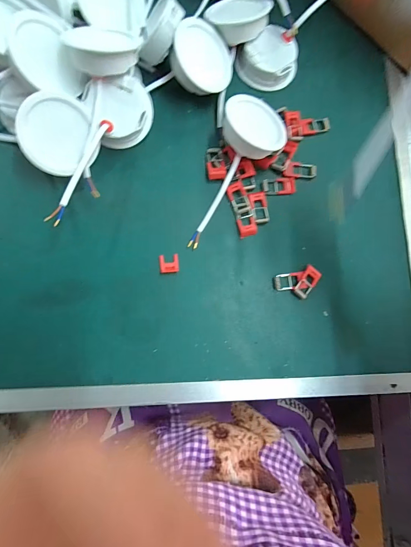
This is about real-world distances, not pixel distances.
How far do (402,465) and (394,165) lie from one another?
1.260 feet

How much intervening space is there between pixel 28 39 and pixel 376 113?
38.5 centimetres

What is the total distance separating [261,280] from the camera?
0.340m

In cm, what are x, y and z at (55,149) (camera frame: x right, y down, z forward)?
(-14.4, -11.9, 30.5)

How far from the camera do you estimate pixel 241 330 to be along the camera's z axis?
1.083 ft

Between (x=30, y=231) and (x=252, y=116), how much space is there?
0.259 metres

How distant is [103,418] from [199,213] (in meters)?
0.284

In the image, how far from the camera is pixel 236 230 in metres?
0.346

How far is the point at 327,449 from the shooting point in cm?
41.4

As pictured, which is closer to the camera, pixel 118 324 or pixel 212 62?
pixel 118 324

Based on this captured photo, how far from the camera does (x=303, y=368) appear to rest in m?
0.332

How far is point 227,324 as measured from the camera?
1.086 feet

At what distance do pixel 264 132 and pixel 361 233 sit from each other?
0.522 feet

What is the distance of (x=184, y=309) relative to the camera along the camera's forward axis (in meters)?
0.328

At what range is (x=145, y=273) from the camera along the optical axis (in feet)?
1.069

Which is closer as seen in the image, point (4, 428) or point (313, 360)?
point (313, 360)

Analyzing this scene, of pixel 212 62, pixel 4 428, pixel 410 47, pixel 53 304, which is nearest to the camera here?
pixel 53 304

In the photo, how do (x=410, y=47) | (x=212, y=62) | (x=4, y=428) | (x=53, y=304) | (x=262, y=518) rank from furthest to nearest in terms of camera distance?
(x=4, y=428) → (x=410, y=47) → (x=212, y=62) → (x=53, y=304) → (x=262, y=518)

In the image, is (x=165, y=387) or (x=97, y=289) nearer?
(x=97, y=289)

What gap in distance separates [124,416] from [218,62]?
0.431 m

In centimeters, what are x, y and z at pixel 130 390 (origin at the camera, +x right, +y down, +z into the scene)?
(-10.5, 16.5, 43.5)

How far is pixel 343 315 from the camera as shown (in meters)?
0.348

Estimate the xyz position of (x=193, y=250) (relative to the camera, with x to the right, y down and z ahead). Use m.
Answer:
(-0.013, -0.024, 0.336)
